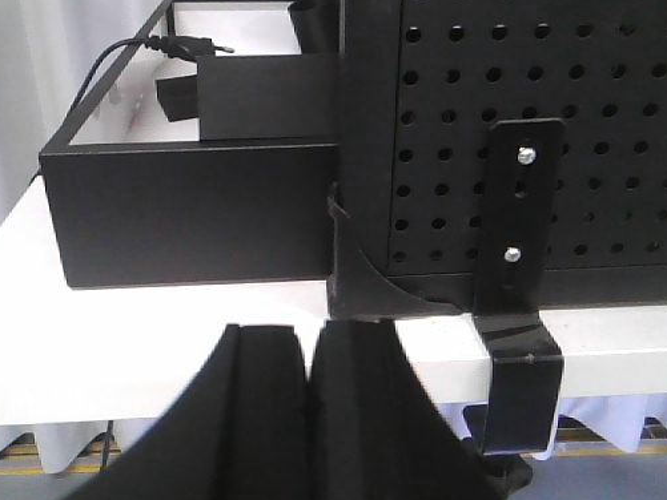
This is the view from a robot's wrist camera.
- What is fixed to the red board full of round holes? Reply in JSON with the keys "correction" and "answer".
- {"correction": "The board with round holes is black, not red.", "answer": "A black bracket held on with two silver screws."}
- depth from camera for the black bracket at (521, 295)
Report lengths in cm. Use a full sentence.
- The black bracket at (521, 295) lies at roughly 29.5 centimetres from the camera.
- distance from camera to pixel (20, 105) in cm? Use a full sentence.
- From the viewpoint of this photo, pixel (20, 105) is 97.2 centimetres away.
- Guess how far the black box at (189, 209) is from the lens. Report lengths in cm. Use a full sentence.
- The scene depth at the black box at (189, 209) is 29.8 centimetres.
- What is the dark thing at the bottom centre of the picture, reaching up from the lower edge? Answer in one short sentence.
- It is a pair of dark gripper fingers.
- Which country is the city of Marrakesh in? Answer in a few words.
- Morocco
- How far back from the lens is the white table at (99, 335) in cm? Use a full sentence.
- From the viewpoint of this photo, the white table at (99, 335) is 29.1 centimetres away.
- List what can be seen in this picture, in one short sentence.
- There is a white table, a black pegboard, a bracket with screws, an open black box, a dark cable and dark gripper fingers.
